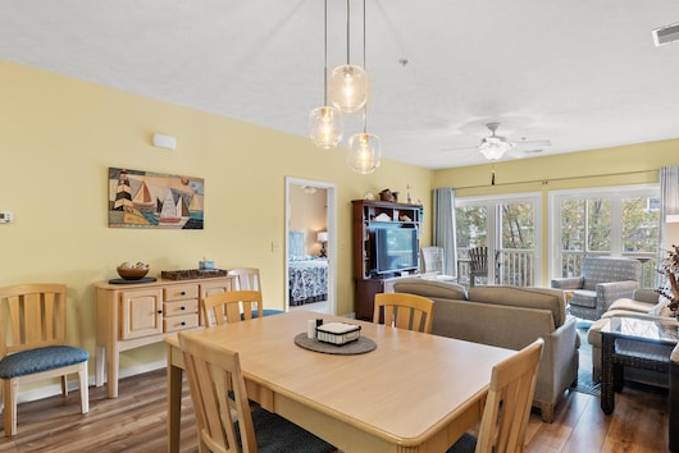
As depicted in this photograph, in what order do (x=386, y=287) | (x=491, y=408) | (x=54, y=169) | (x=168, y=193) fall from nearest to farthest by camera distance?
(x=491, y=408) → (x=54, y=169) → (x=168, y=193) → (x=386, y=287)

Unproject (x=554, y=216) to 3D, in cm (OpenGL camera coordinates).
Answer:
(357, 16, -631)

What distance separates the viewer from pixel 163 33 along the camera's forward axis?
2.64 m

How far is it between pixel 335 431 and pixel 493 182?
5.89 m

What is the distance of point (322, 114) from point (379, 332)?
1331 mm

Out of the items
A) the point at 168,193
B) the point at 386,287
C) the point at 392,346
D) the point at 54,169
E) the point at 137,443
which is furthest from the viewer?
the point at 386,287

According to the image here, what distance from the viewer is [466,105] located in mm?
3920

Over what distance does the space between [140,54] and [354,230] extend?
368 cm

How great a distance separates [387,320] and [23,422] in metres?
2.65

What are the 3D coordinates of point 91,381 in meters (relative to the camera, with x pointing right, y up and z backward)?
(-2.17, -1.37, -3.51)

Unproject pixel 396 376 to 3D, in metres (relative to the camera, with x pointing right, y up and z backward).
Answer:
(0.23, -0.61, -1.56)

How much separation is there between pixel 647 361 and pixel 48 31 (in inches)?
186

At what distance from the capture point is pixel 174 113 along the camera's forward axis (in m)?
4.04

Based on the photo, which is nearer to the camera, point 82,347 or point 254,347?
point 254,347

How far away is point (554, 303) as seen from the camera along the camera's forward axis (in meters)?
2.71

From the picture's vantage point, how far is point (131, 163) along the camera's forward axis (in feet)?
12.2

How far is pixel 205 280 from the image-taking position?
3761 millimetres

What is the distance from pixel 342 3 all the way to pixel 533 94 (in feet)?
7.28

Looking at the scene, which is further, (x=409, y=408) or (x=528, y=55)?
(x=528, y=55)

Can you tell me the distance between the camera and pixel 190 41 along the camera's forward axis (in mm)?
2738

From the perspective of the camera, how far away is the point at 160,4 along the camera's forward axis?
2.30m

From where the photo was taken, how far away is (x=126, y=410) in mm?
3013

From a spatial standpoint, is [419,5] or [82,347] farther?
[82,347]
